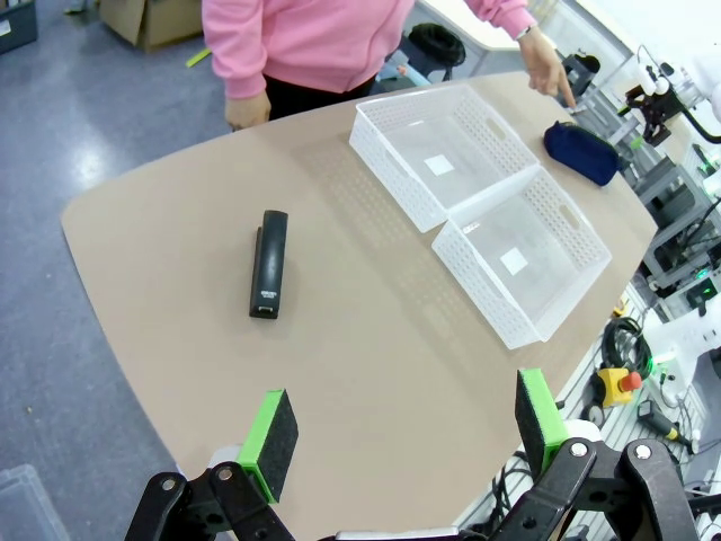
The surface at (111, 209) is 0 cm above the table.
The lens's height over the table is 44 cm.
